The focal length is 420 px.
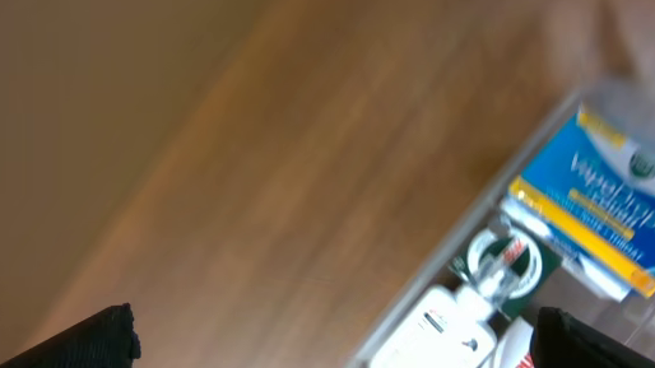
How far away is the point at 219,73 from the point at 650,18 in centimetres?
43.1

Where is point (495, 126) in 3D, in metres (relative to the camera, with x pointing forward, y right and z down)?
(0.377, 0.155, -0.053)

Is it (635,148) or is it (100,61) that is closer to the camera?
(635,148)

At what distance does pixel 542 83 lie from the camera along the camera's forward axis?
0.37 meters

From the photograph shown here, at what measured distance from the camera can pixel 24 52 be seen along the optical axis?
0.55m

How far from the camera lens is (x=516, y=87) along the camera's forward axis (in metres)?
0.38

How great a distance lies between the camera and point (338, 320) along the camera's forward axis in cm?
37.8

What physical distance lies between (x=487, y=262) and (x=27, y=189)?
0.52 metres

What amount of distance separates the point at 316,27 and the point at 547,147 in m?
0.28

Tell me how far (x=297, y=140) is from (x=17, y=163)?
0.36 meters

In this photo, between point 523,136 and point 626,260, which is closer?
point 626,260

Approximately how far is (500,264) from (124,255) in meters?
0.39

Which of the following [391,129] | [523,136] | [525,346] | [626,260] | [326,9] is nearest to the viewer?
[626,260]

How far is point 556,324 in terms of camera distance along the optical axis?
0.09 meters

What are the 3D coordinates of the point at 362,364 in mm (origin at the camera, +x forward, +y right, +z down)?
(363, 31, 159)

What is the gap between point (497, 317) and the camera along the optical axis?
30.5cm

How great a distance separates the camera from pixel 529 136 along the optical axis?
1.203 feet

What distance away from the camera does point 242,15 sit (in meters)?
0.48

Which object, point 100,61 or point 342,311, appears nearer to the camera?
point 342,311

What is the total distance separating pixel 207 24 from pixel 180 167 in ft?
0.57

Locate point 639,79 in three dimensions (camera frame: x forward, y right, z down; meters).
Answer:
(0.351, 0.273, -0.091)

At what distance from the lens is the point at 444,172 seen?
0.38 m

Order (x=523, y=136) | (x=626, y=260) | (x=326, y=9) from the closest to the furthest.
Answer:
(x=626, y=260) → (x=523, y=136) → (x=326, y=9)
